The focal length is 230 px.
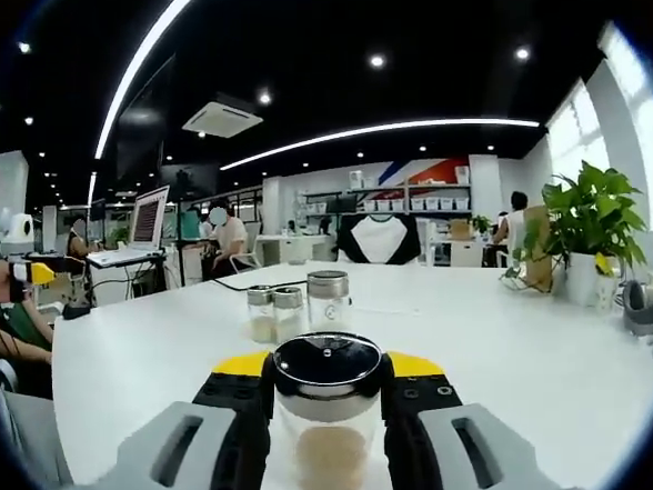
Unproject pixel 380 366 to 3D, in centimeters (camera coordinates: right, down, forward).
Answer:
(2.4, 5.4, 9.2)

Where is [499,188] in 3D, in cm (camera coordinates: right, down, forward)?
(360.1, -120.5, 380.9)

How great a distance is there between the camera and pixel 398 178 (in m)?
5.094

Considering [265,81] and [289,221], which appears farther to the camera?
[289,221]

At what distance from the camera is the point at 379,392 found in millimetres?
91

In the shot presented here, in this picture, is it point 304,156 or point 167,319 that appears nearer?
point 167,319

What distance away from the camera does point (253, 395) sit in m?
0.065

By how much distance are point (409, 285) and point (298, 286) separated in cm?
34.7

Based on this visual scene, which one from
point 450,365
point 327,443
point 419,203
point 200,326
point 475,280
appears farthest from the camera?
point 419,203

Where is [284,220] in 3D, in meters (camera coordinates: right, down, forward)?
(-1.031, -0.607, 5.720)

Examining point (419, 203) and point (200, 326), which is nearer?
point (200, 326)

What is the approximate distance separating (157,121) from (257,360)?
0.890 m

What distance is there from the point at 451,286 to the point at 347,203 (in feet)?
11.566

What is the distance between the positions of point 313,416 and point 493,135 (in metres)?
5.320

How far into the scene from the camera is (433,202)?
445.4cm

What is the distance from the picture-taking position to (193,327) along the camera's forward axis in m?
0.385

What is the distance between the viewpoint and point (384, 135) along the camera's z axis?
4.465m

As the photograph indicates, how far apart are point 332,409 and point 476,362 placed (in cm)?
26.9

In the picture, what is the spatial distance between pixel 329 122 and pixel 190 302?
13.401 ft

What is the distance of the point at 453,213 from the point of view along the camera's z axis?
4295 millimetres

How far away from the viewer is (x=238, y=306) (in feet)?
1.716

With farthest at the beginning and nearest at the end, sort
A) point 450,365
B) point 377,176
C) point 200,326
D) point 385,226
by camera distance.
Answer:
point 377,176 > point 385,226 > point 200,326 > point 450,365

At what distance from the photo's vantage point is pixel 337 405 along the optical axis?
0.082m
